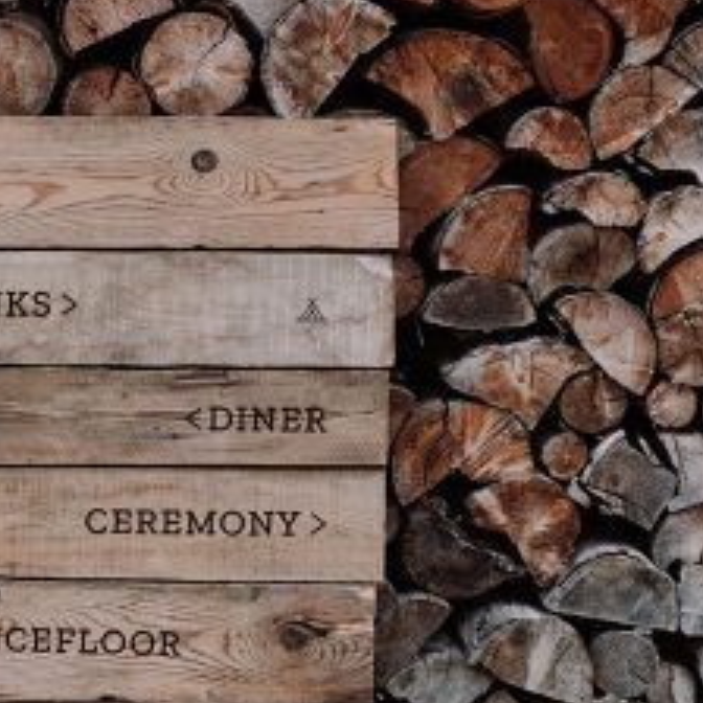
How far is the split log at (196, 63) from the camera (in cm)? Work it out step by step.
Endpoints: (138, 63), (254, 63)
Actual span ≈ 19.5 cm
Span in pixels = 254 − 138 = 116 px
Focal length ≈ 1780 px
Depth = focal length × actual span / span in pixels = 1780 × 19.5 / 116 = 299.2 cm
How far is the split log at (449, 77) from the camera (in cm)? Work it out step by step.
Endpoints: (408, 32), (489, 113)
Actual span ≈ 19.6 cm
Span in pixels = √((489 − 408)² + (113 − 32)²) = 115 px
Depth = focal length × actual span / span in pixels = 1780 × 19.6 / 115 = 303.4 cm
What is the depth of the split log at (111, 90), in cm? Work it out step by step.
Endpoints: (61, 100), (150, 100)
Actual span ≈ 15.1 cm
Span in pixels = 150 − 61 = 89 px
Depth = focal length × actual span / span in pixels = 1780 × 15.1 / 89 = 302.0 cm
